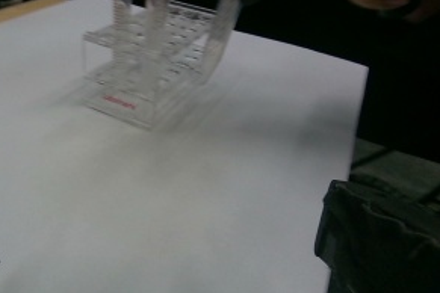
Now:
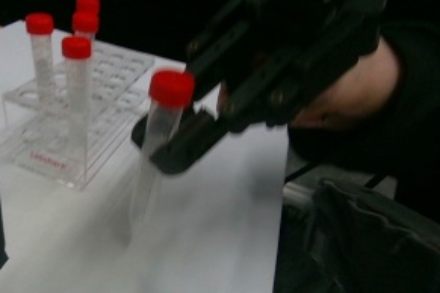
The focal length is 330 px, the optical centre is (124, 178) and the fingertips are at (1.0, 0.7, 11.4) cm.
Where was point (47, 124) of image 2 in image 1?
[122, 64]
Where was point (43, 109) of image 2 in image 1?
[118, 51]
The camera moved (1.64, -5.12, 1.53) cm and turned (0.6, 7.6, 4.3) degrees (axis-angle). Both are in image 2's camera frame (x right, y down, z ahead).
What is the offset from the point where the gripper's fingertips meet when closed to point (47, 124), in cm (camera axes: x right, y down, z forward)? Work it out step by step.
In image 1: (122, 64)
Lens distortion: small
Corrected for the turn = (122, 64) rotated by (-0.6, -7.6, -4.3) degrees = (70, 69)
Parallax in y = 69 - 124 = -55 px
Pixels from centre = 69 - 178 = -109 px
Depth = (focal length * move down - pixels from centre * move ahead) / parallax = (330 * (-5.12) - (-109) * 1.53) / (-55) = (-1689.6 - (-166.77)) / (-55) = -1522.83 / (-55) = 27.7 cm
Right of the camera = (x - centre x) * depth / focal length = (47 - 124) * 27.7 / 330 = -6.5 cm
Down from the camera = (y - centre y) * depth / focal length = (124 - 178) * 27.7 / 330 = -4.5 cm
From the fingertips = (right, down, depth) - fingertips = (-6.5, -4.5, 27.7) - (1.0, 0.7, 11.4) = (-7.5, -5.2, 16.3) cm
Between the fingers? no
